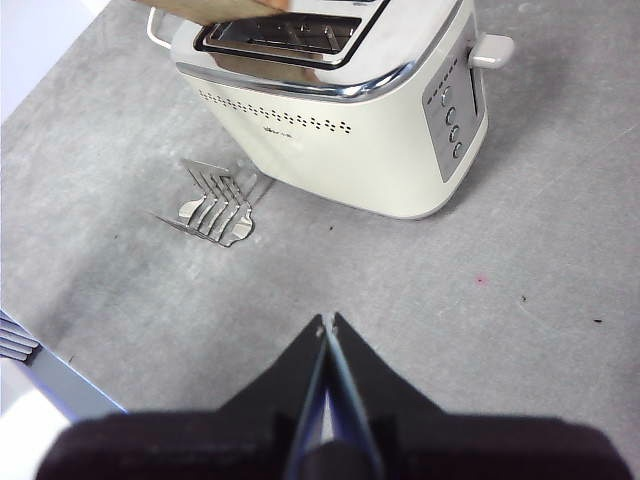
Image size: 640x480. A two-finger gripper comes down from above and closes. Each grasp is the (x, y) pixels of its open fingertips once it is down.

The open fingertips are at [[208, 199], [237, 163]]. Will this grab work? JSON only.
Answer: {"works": true}

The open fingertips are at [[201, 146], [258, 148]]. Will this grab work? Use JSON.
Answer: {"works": false, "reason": "misses"}

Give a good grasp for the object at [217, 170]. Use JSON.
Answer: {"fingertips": [[205, 193], [224, 163]]}

